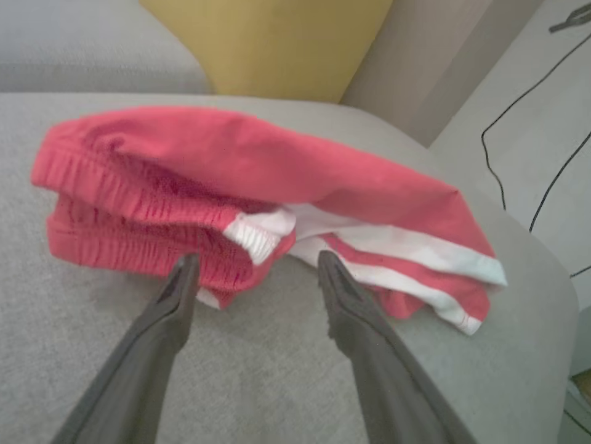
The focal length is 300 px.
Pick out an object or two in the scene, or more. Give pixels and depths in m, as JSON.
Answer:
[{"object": "garment", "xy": [245, 167], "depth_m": 0.120}]

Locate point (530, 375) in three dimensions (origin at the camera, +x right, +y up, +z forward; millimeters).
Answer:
(185, -121, 257)

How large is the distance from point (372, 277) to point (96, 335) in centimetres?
15.8

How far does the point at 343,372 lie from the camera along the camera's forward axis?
17.6 centimetres

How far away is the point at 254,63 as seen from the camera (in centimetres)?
51.1

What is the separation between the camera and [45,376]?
0.366ft

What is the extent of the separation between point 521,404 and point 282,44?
53.2 cm

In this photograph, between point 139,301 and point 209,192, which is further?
point 139,301

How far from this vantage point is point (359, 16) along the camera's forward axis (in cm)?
52.7

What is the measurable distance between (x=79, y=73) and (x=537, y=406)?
0.60 meters

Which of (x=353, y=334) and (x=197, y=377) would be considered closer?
(x=353, y=334)

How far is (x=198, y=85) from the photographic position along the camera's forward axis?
1.748 ft

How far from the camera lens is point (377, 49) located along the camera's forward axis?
0.66 metres

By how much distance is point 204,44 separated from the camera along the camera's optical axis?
1.890ft

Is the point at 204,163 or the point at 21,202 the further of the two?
the point at 21,202

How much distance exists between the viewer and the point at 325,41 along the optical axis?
52.5 cm

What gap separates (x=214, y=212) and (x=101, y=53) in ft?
1.52

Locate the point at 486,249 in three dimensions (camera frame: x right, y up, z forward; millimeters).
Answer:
(131, -19, 227)
